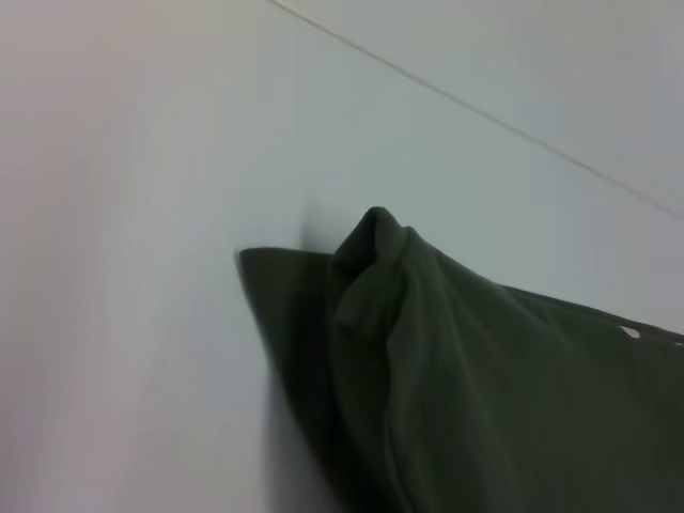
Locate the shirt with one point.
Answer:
[480, 395]

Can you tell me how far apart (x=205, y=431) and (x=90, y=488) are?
3.6 cm

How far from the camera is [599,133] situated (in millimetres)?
441

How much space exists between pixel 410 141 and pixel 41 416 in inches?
8.47

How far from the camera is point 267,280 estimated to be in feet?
0.771

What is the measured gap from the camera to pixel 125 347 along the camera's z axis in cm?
19.9

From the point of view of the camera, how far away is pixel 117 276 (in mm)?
208

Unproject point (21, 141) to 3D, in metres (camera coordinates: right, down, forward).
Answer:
(-0.102, -0.039, 0.214)

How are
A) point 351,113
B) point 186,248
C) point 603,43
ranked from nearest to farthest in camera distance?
point 186,248
point 351,113
point 603,43

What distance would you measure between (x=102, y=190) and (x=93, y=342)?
2.16 inches

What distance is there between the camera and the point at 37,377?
0.596 feet

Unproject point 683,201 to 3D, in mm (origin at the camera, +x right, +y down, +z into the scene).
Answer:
(242, -42, 456)

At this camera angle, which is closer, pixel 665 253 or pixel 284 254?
pixel 284 254

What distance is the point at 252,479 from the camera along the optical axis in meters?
0.198

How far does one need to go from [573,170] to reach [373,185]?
165mm

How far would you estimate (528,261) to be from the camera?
32.7 cm

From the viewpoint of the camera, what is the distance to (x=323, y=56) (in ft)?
1.060

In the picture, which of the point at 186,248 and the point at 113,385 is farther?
the point at 186,248
